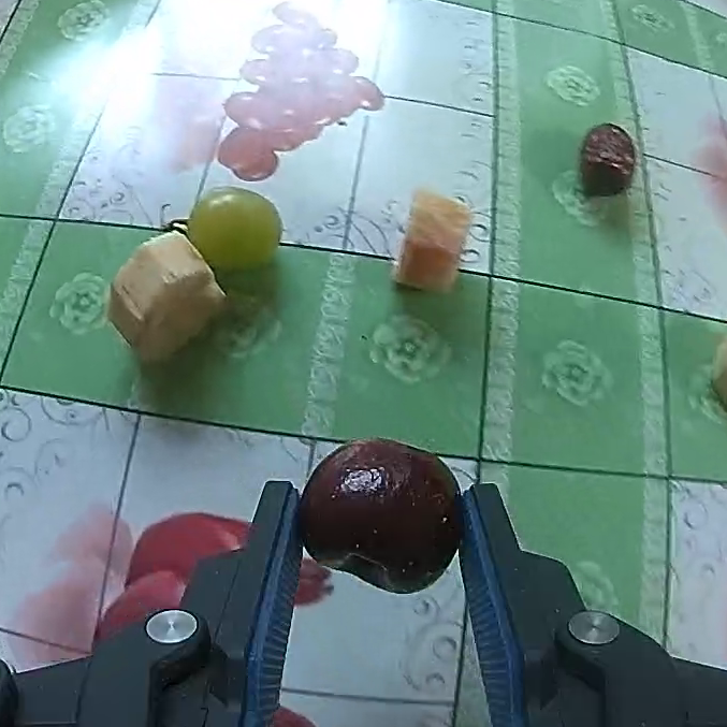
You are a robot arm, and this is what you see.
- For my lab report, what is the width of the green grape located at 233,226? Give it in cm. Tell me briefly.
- Maybe 2.7 cm.
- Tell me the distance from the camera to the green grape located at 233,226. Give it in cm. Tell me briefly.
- Approximately 18.0 cm.
